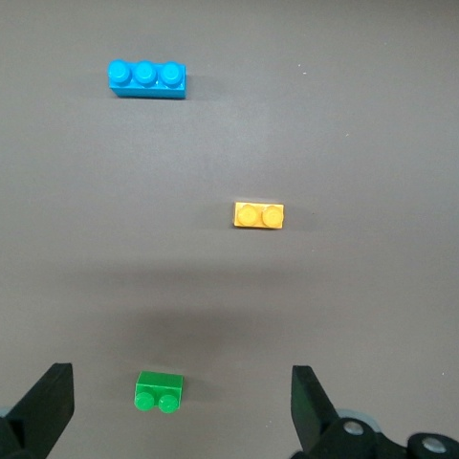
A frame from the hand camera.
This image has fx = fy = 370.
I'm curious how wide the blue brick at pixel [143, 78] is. 0.045 meters
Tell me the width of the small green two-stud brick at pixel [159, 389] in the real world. 0.061 meters
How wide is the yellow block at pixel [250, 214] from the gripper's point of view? 0.031 meters
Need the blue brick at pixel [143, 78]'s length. 0.093 meters
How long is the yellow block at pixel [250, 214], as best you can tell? 0.062 meters
